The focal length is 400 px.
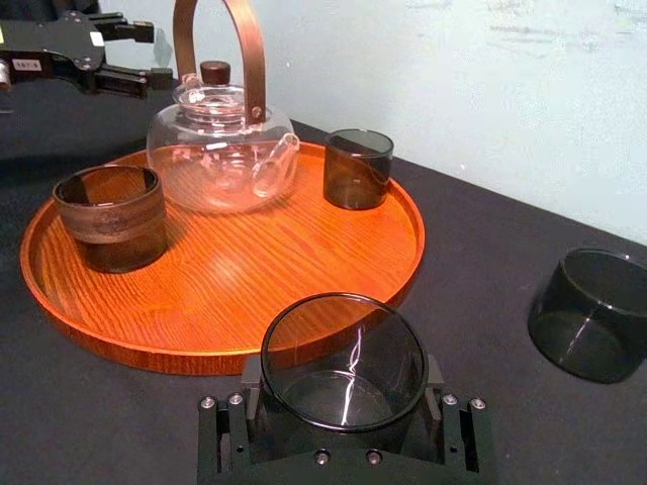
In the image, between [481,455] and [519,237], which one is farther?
[519,237]

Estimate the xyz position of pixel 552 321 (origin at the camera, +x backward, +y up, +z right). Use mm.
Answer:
(-249, -46, 143)

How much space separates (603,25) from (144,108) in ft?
1.94

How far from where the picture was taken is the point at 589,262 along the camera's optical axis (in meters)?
0.27

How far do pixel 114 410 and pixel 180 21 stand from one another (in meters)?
0.33

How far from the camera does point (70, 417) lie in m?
0.21

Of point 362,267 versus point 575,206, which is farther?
point 575,206

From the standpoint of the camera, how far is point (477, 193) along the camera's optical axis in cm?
44.6

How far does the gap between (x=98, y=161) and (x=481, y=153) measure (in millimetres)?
443

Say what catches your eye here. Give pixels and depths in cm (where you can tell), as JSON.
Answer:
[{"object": "glass", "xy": [344, 354]}, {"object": "round orange-brown tray", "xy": [254, 265], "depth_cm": 31.2}]

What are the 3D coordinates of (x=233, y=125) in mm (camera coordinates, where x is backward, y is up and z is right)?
(-333, 103, -78)

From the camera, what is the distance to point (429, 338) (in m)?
0.27

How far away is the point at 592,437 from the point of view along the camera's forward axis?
0.21 meters

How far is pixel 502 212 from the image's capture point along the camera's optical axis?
411 mm

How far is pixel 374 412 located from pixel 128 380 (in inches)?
5.58

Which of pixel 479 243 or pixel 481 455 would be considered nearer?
pixel 481 455

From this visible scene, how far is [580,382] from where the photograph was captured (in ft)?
0.80

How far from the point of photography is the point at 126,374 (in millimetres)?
230
